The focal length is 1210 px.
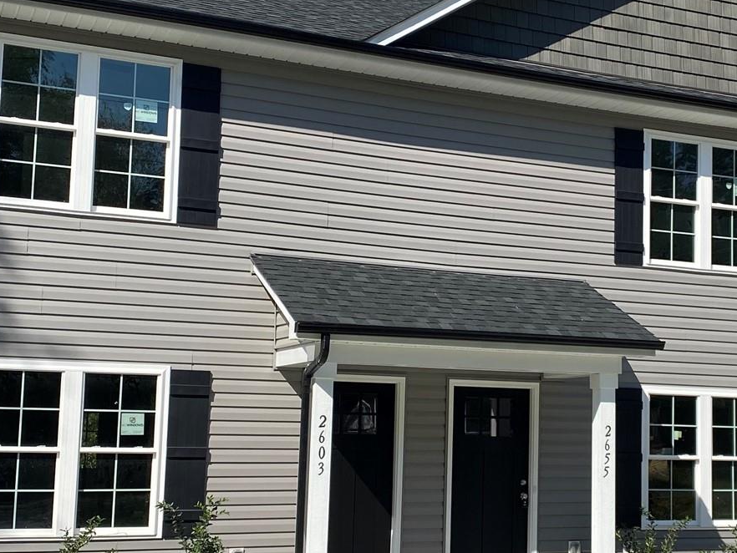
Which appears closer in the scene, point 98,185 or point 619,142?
point 98,185

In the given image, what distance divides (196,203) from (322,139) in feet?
4.65

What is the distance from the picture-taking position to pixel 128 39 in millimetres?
11184

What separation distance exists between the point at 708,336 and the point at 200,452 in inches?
223

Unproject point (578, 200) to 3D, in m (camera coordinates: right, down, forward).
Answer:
(2.25, -0.81, 12.80)

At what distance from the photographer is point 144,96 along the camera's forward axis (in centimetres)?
1129

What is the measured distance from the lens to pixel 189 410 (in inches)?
430

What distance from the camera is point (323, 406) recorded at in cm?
1018

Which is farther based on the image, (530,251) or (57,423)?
(530,251)

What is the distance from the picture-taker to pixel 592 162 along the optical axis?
12.9m

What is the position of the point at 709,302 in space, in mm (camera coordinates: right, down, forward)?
(3773, 290, 13050)

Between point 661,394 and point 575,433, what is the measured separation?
1.10 m

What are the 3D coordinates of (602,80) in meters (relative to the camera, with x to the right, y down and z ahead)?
(2.48, -2.08, 12.65)

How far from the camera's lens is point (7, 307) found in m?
10.6

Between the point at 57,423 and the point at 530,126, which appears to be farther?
the point at 530,126

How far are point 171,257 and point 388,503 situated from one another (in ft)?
10.3

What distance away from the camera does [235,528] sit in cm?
1107

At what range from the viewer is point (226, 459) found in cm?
1110

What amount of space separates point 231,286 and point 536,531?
3.94 meters

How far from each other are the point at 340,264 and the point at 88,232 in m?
2.30

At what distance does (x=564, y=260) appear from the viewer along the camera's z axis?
12.7 metres
